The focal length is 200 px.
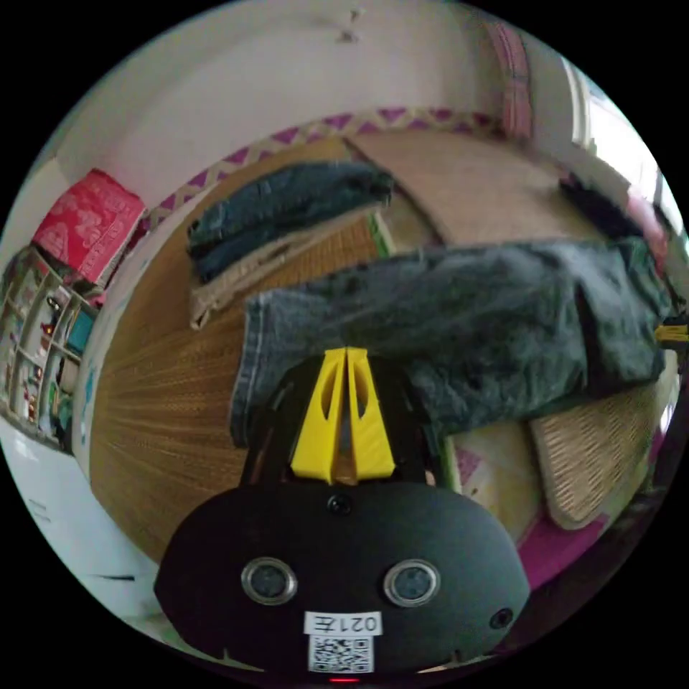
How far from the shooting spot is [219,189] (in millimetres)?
838

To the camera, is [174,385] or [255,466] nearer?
[255,466]

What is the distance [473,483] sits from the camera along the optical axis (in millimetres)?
150

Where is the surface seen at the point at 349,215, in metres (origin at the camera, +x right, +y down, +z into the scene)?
(0.003, -0.231, 0.302)

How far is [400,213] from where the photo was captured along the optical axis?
13.15 inches

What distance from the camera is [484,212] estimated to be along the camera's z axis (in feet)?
0.952

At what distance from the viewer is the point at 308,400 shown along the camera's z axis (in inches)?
3.45

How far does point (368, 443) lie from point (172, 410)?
32.2 cm

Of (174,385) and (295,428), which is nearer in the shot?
(295,428)

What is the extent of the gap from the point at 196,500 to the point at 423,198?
2.063ft

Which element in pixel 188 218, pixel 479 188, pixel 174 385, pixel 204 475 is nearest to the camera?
pixel 204 475

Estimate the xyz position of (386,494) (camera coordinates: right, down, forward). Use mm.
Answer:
(11, 40, 48)

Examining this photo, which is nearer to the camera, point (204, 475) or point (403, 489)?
point (403, 489)

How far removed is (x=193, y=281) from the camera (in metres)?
0.275

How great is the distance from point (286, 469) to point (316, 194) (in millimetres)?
368

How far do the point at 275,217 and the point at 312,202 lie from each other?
0.215ft

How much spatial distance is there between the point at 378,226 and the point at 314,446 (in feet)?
1.088

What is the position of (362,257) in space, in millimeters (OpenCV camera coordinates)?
(21, -131, 266)

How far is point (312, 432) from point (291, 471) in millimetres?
17

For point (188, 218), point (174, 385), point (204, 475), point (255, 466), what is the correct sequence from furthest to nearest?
1. point (188, 218)
2. point (174, 385)
3. point (204, 475)
4. point (255, 466)

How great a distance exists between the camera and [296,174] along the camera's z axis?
32.8cm

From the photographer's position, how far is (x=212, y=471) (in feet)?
0.600

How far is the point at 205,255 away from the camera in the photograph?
0.260 m
